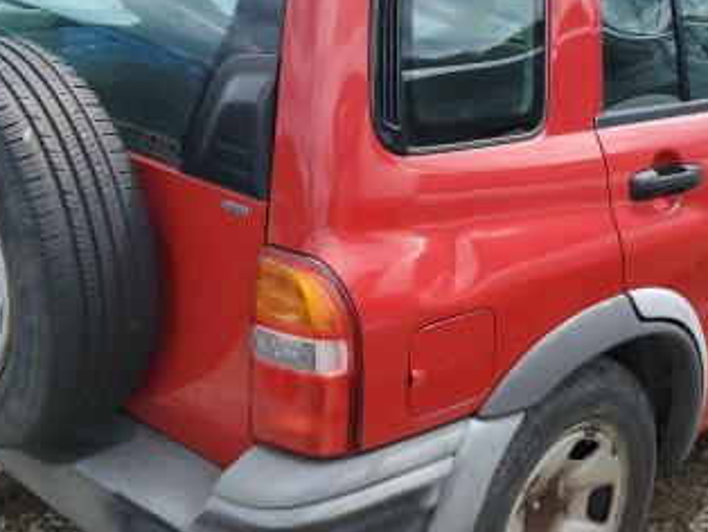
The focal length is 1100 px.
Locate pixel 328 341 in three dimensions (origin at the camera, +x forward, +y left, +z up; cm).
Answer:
(182, 4, -12)

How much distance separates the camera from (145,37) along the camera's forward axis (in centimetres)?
213

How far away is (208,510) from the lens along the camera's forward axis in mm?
1902

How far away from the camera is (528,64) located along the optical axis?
6.77 feet

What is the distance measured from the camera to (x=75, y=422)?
2.08m

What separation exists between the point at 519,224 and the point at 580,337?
0.28m

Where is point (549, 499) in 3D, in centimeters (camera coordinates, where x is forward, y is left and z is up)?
(237, -42, -51)

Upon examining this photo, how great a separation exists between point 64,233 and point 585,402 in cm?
106

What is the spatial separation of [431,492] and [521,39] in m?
0.86

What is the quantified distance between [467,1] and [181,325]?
2.62ft

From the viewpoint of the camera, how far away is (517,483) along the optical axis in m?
2.15

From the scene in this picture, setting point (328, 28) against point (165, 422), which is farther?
point (165, 422)

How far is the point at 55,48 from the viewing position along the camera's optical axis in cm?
232

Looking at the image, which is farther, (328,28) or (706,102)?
(706,102)

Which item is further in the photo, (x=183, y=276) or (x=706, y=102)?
(x=706, y=102)

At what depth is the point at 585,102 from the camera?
2.13 m

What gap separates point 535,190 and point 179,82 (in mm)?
684

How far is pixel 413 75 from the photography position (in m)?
1.92

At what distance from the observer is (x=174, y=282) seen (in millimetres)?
2072

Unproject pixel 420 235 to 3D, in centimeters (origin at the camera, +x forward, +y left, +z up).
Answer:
(189, -12, 5)

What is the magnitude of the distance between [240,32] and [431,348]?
2.11 feet
